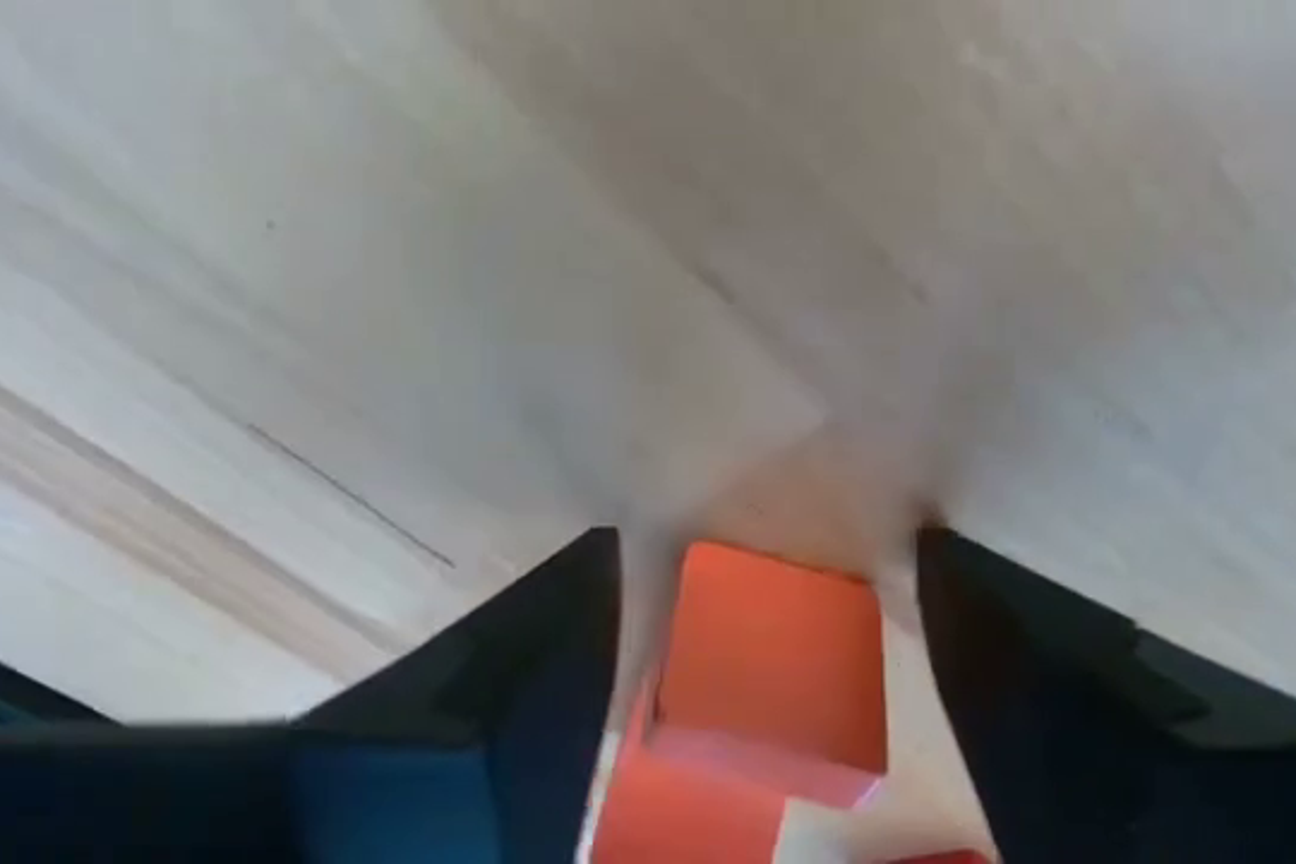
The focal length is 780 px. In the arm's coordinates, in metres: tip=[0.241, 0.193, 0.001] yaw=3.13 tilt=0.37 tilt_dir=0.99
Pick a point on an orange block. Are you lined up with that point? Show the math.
Orange block: at (757, 661)
Spot straight below the gripper: (781, 558)
Gap right in the picture ≈ -0.001 m
Gap up in the picture ≈ -0.001 m
Picture right, in the arm's axes = (cos(yaw), sin(yaw)) = (cos(3.13), sin(3.13)) = (-1.000, 0.012)
Picture up, in the arm's axes = (-sin(yaw), cos(yaw)) = (-0.012, -1.000)
Move = gap right × picture right + gap up × picture up = -0.001 × (-1.000, 0.012) + (-0.001) × (-0.012, -1.000) = (0.001, 0.001) m
Target = tip + move = (0.241, 0.193) + (0.001, 0.001) = (0.242, 0.194) m
Length of the move = √(0.001² + 0.001²) = 0.001 m
Lined up (within 0.02 m)? 0.001 < 0.02, so yes
